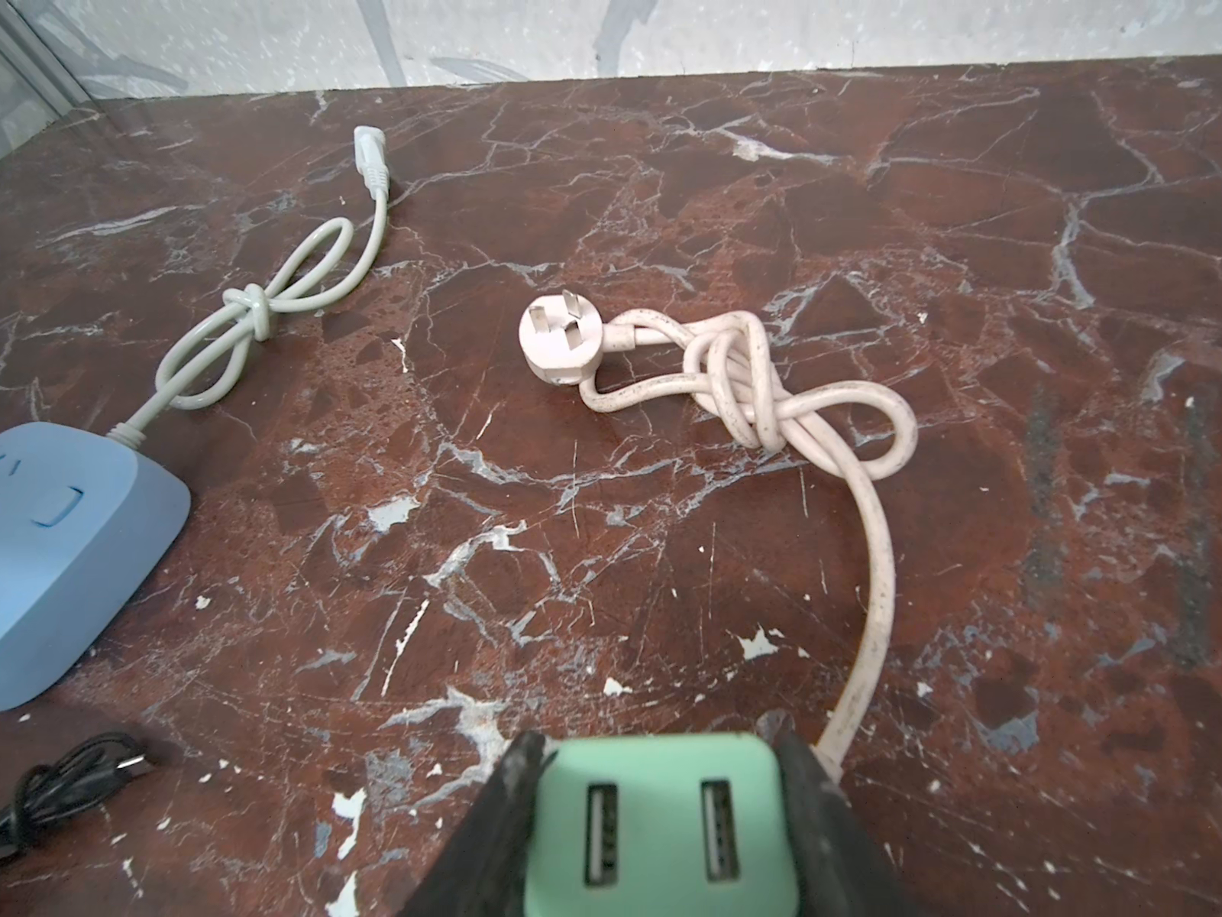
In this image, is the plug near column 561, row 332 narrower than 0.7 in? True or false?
False
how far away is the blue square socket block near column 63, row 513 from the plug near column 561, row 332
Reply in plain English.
It comes to 8.0 in.
